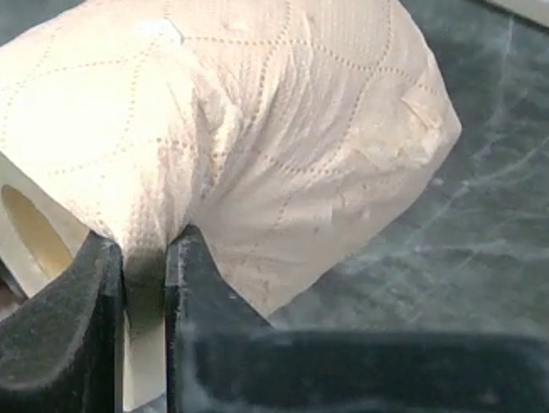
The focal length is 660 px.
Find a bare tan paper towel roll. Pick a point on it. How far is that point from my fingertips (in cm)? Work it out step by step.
Where the fingertips would meet: pixel (169, 232), depth ≈ 14.9 cm
Bare tan paper towel roll: pixel (202, 112), depth ≈ 14.5 cm
Ahead = object depth − fingertip depth = 14.5 − 14.9 = -0.4 cm
Right of the fingertips ≈ 0.7 cm
Down from the fingertips ≈ -2.7 cm
Total distance = √(ahead² + right² + down²) = √((-0.4)² + 0.7² + (-2.7)²) = 2.8 cm
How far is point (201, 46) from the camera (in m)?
0.152
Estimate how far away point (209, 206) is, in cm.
14.9
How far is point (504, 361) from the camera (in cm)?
3.5
